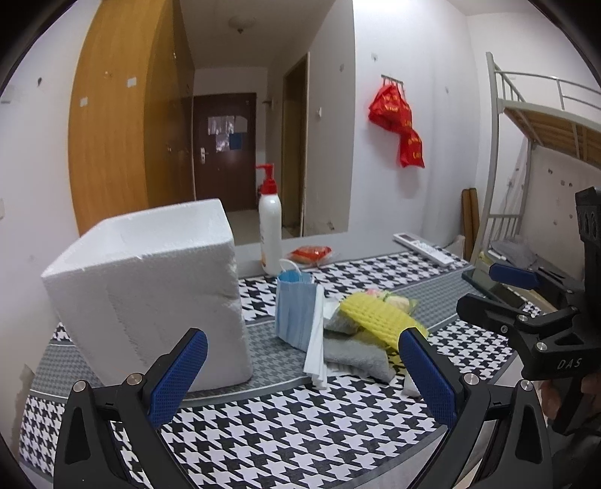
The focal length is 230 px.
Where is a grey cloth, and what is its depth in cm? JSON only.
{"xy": [361, 350], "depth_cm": 23.7}
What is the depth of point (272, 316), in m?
0.33
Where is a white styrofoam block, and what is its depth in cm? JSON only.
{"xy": [145, 277], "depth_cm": 13.4}
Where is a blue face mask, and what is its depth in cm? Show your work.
Pixel: (295, 296)
Edges: (275, 307), (314, 311)
Size in the image = sqrt((314 - 275)^2 + (311 - 307)^2) = 39 px
Physical size: about 4.4 cm
Distance from the camera = focal length * physical size / size in the image = 230 * 4.4 / 39 = 25.9 cm
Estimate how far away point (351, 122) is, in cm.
125.8
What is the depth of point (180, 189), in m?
2.20
